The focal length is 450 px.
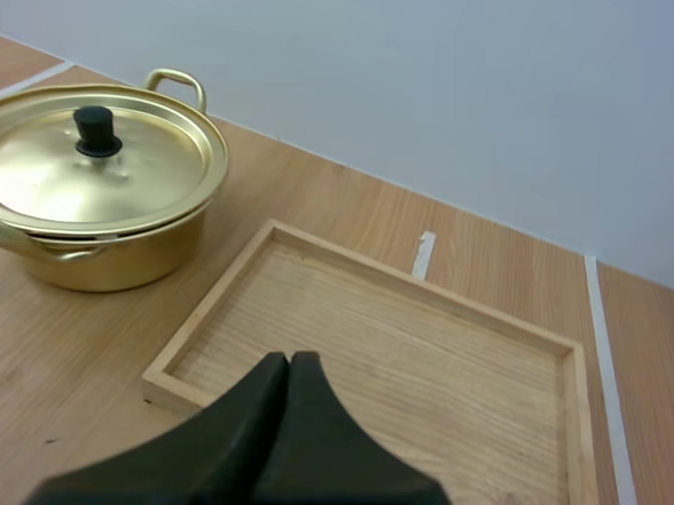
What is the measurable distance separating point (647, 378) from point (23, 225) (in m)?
0.45

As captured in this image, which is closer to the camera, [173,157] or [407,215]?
[173,157]

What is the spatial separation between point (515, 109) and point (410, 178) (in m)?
0.12

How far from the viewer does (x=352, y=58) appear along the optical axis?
1.340 feet

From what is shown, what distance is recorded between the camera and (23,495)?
0.709 feet

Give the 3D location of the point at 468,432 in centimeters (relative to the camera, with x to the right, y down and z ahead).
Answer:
(8.3, 11.4, 27.8)

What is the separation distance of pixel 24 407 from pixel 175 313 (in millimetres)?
98

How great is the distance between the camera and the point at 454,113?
0.41m

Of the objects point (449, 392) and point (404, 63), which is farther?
point (404, 63)

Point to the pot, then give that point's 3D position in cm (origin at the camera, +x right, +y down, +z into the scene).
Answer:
(93,196), at (-14.6, -3.4, 26.7)

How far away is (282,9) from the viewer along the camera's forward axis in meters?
0.40

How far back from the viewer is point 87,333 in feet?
0.93

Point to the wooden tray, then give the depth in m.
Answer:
[374,339], 0.315 m

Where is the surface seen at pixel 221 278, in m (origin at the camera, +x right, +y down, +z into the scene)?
(-0.079, 0.018, 0.305)

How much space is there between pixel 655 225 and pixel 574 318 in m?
0.13

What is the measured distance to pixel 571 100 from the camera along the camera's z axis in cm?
36.8

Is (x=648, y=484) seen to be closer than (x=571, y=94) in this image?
Yes

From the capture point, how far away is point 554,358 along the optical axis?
1.095ft

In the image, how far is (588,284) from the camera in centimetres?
42.1
